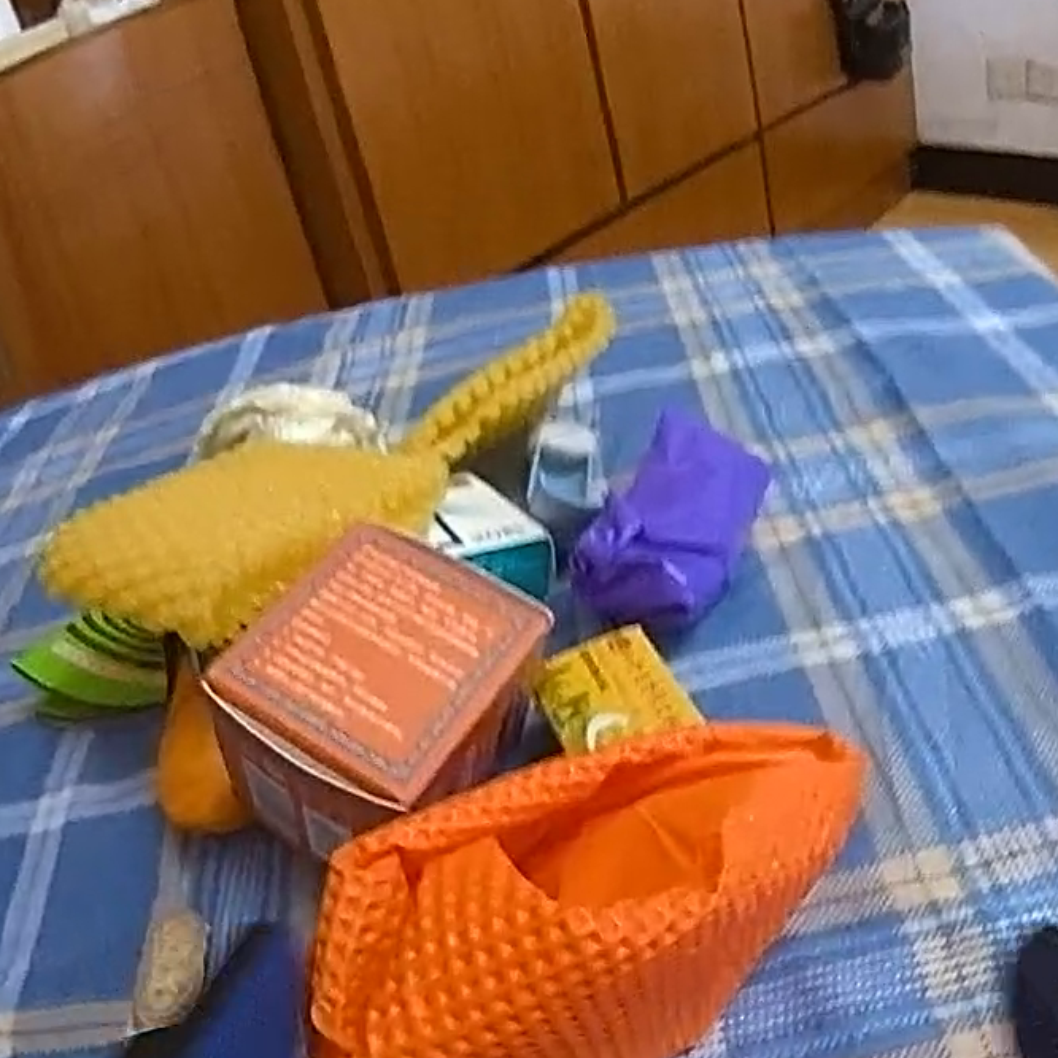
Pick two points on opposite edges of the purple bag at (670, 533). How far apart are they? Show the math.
Physical size ≈ 3.4 cm
Opposite edges: (610, 492), (732, 576)
Size in pixels = √((732 − 610)² + (576 − 492)²) = 148 px
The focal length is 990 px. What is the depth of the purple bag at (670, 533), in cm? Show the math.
Depth = focal length × physical size / size in pixels = 990 × 3.4 / 148 = 22.7 cm
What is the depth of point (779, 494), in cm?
26.5
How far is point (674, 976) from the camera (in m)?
0.116
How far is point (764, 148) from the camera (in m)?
1.401
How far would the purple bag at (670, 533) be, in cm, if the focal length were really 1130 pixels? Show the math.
Depth = focal length × physical size / size in pixels = 1130 × 3.4 / 148 = 26.0 cm
